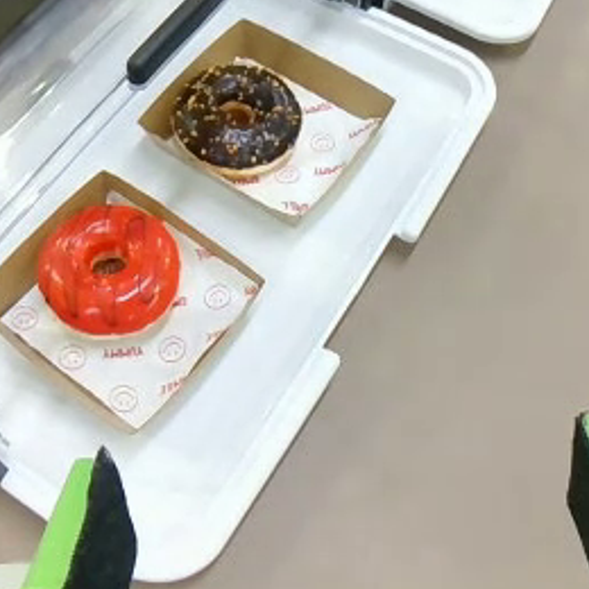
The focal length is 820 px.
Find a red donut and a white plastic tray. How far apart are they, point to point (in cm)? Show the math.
Red donut: at (109, 263), depth ≈ 51.7 cm
White plastic tray: at (195, 467), depth ≈ 47.6 cm
Gap across the image ≈ 13.3 cm
Depth gap = 51.7 - 47.6 = 4.1 cm
Straight-line distance = sqrt(gap across the image^2 + depth gap^2) = sqrt(13.3^2 + 4.1^2) = 13.9 cm
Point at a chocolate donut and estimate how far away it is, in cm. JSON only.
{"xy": [236, 116], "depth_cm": 58.4}
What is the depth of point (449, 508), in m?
0.476
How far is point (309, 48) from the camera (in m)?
0.643
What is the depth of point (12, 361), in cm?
50.5
